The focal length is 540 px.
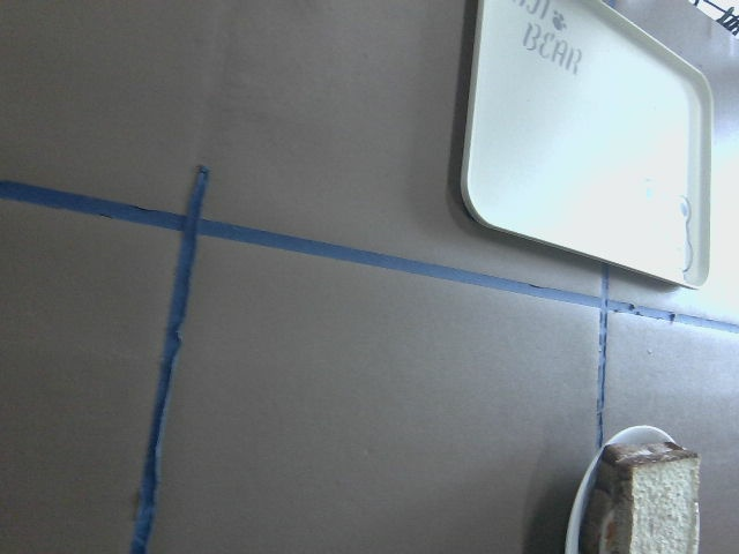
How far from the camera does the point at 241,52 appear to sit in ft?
1.029

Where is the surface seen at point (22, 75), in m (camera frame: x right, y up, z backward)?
(-0.158, 0.093, -0.242)

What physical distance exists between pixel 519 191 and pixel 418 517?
25.7cm

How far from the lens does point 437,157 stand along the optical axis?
401 mm

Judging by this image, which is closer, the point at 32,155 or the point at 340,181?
the point at 32,155

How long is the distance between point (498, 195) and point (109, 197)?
27.5 centimetres

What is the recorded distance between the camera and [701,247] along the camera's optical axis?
0.614 meters

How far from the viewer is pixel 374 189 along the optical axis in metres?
0.367

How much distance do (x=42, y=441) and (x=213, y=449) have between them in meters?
0.080

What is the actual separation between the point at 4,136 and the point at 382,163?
219mm

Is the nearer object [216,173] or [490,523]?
[216,173]

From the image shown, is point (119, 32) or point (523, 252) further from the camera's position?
point (523, 252)

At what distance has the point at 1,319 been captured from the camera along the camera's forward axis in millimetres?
231

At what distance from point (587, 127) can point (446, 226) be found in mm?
201

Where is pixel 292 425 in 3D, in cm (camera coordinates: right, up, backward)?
(-4.5, -8.5, -31.5)

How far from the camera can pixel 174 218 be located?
0.918ft

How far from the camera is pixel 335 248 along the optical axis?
345 millimetres

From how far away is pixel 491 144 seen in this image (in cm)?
41.5

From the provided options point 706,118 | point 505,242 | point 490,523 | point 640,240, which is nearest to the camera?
point 490,523

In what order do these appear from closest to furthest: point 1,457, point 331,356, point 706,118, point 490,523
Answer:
point 1,457 < point 331,356 < point 490,523 < point 706,118

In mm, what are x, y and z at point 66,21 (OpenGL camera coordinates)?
(-146, 124, -256)

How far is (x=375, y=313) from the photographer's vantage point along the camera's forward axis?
1.188 feet

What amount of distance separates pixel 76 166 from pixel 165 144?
45mm
